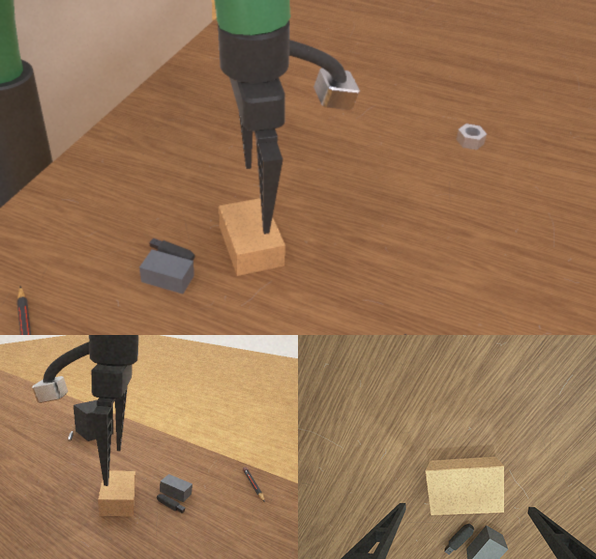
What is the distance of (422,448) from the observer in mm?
179

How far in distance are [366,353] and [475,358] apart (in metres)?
0.114

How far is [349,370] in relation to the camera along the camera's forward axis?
16.3 centimetres

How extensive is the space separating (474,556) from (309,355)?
29.4 cm

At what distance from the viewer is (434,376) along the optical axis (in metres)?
0.160

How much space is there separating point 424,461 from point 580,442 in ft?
0.583

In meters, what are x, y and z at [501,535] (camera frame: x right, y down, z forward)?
(0.071, 0.116, 0.198)

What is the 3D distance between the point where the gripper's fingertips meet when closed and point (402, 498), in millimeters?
108

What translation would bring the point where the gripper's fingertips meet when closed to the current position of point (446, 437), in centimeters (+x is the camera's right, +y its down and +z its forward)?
(-1.6, -6.0, 5.5)

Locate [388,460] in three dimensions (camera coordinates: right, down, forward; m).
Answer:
(-0.072, 0.016, 0.185)

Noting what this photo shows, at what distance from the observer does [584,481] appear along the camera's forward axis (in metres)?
0.178

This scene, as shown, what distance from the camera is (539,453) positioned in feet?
0.567

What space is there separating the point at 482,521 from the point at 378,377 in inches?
8.36

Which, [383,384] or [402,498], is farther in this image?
[402,498]

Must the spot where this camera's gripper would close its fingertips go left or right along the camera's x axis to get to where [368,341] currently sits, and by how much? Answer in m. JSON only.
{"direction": "left", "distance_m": 0.096}

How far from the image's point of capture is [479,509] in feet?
0.516

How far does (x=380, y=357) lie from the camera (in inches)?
6.22

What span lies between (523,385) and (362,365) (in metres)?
0.171

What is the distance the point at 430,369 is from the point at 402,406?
0.163 feet

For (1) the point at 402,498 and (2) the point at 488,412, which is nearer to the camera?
(2) the point at 488,412

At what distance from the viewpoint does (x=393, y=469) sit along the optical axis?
18.7cm

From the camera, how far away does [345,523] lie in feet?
0.690

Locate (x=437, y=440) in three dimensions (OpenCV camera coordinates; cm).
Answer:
(-1.1, -0.8, 17.6)
